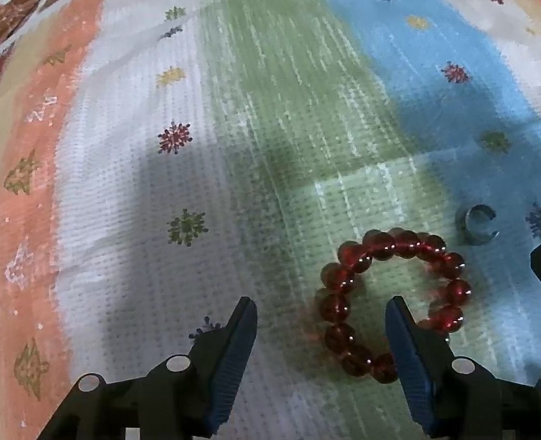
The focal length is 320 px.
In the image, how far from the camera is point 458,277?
13.1 centimetres

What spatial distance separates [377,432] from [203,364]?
8.8 cm

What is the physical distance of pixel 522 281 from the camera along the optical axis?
125mm

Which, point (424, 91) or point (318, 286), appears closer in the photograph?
point (318, 286)

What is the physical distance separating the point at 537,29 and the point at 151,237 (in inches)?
15.73

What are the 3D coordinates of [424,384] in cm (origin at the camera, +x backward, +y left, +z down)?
(-6.6, -3.8, 4.3)

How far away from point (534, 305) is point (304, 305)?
0.12 m

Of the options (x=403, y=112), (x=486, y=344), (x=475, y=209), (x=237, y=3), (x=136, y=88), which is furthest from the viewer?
(x=237, y=3)

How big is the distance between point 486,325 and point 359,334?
0.214 feet

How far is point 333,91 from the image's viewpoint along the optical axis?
0.18 metres

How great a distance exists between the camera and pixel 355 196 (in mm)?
153

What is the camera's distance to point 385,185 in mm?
154

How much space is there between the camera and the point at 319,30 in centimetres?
20.4

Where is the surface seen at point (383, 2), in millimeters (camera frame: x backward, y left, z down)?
(-217, -90, -193)

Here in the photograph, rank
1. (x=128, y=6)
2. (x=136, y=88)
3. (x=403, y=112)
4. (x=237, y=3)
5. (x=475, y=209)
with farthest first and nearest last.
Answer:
(x=128, y=6), (x=237, y=3), (x=136, y=88), (x=403, y=112), (x=475, y=209)

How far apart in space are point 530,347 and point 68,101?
35.6 cm

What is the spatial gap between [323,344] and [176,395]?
0.256 feet

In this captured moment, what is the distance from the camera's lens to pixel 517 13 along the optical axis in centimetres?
20.7

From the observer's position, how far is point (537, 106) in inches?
6.36

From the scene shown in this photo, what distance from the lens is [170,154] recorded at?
0.17 meters

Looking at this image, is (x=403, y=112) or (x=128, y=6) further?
(x=128, y=6)

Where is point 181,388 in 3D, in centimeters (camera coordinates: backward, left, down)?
(-7.2, 2.5, 4.3)

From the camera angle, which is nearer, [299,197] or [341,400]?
[341,400]
